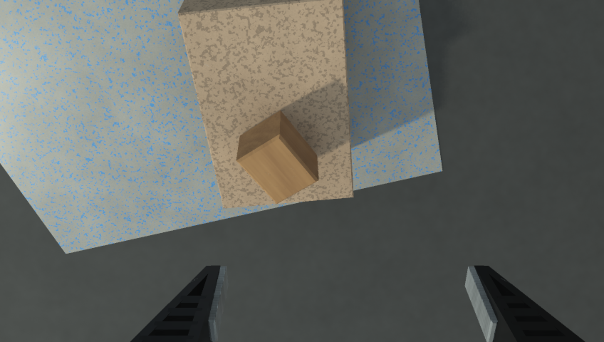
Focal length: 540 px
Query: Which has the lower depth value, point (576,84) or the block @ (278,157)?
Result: block @ (278,157)
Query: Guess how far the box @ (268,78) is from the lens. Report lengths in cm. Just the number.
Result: 29.1
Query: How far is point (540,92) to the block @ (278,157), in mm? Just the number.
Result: 195
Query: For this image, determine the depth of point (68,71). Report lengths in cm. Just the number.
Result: 34.5
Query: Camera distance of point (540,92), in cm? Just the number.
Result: 36.1
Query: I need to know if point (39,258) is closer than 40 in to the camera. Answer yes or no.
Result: Yes
